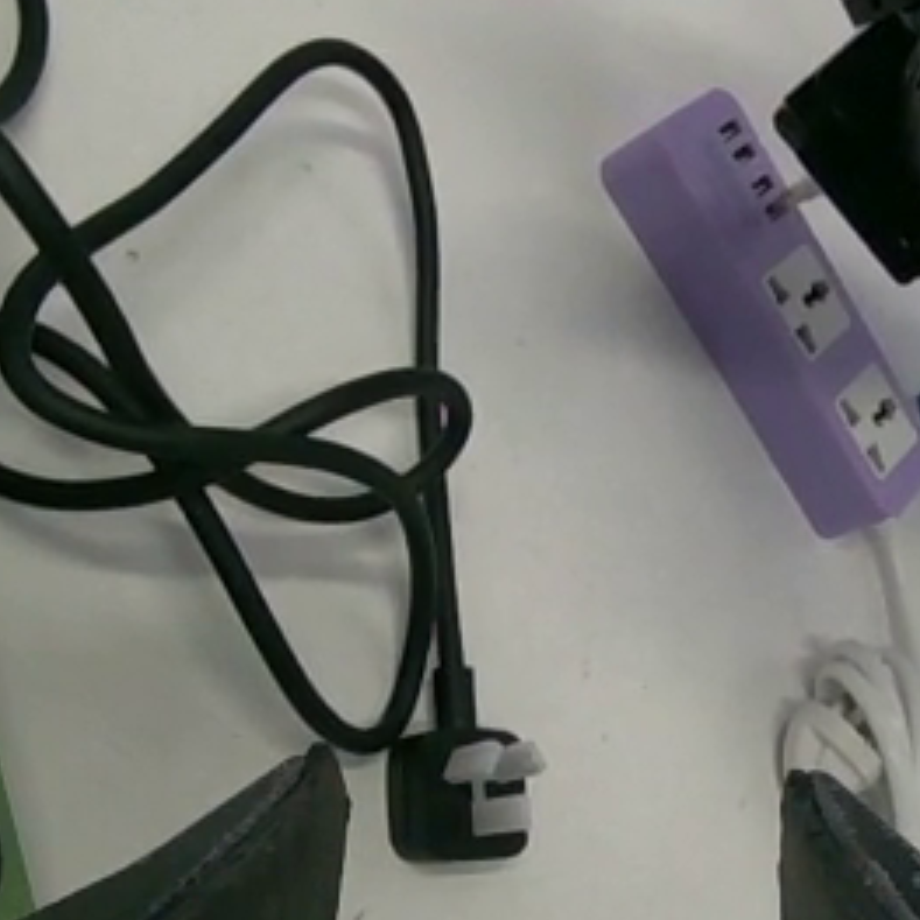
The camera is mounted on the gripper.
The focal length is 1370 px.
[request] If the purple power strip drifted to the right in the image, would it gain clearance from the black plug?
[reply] Yes
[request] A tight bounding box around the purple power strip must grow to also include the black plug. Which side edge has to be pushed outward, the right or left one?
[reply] Left
